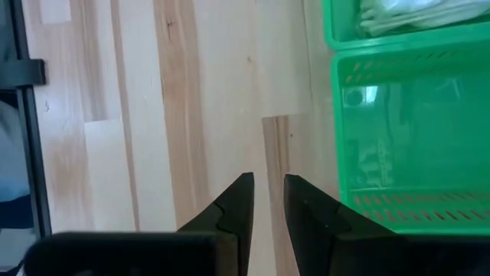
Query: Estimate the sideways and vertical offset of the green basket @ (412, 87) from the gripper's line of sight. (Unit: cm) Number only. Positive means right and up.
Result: (+11.9, +2.6)
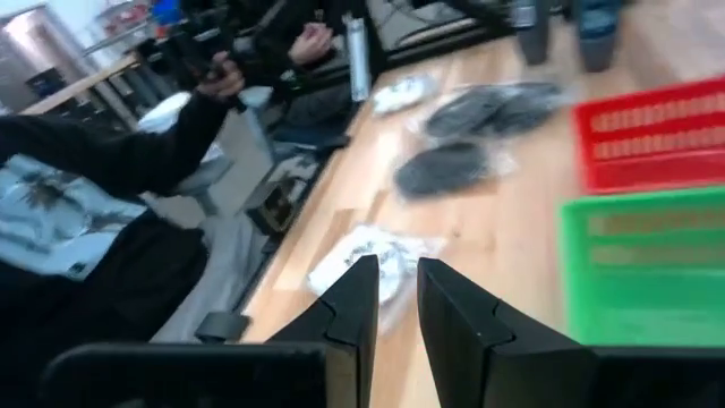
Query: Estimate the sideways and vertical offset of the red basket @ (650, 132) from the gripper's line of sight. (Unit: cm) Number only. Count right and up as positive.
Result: (+21.7, +0.9)
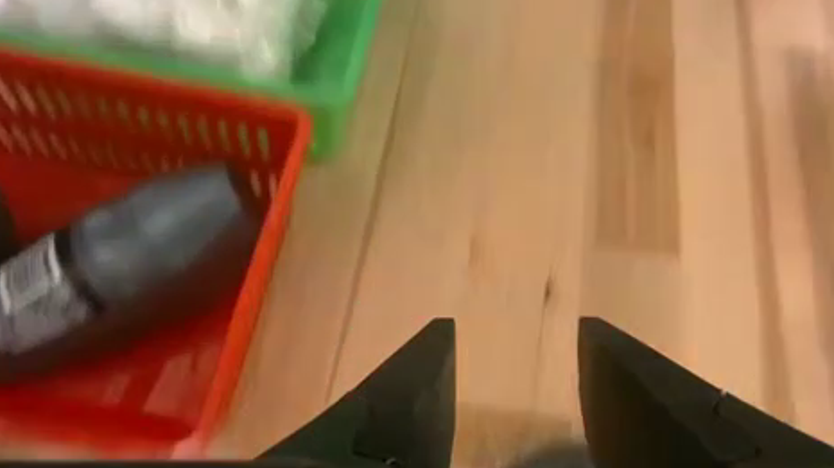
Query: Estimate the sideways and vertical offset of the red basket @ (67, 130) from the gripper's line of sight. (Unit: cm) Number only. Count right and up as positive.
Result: (-16.0, +2.2)
